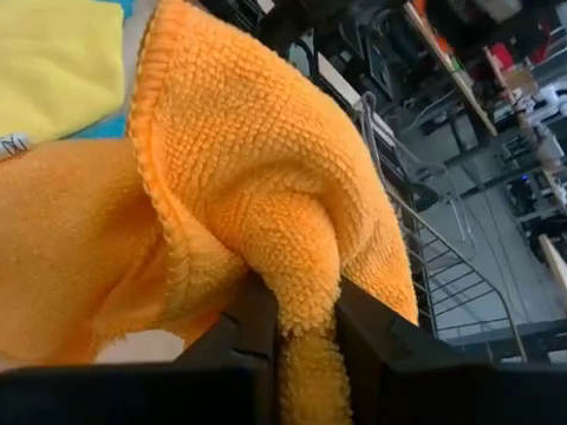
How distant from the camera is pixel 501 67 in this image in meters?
3.791

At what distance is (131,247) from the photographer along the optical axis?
0.338 ft

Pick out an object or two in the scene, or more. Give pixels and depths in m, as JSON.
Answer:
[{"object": "orange towel", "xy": [286, 278], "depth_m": 0.080}]

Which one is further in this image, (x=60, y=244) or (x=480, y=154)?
(x=480, y=154)

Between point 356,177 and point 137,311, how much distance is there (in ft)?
0.226

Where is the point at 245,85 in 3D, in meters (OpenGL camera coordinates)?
(-0.008, 0.027, -0.082)

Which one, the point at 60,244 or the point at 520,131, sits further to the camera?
the point at 520,131

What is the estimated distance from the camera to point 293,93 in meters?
0.084

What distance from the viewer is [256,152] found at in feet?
0.274

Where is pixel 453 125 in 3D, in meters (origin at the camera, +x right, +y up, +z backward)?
(1.695, 0.872, -3.936)

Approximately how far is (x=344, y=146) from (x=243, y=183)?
0.079ft

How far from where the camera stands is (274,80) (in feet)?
0.274

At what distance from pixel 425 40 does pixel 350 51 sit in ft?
3.514

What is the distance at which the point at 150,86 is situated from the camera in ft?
0.260

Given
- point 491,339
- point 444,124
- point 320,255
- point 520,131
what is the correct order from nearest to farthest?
1. point 320,255
2. point 491,339
3. point 520,131
4. point 444,124

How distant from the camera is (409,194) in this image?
723 mm

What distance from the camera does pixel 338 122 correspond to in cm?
8.8
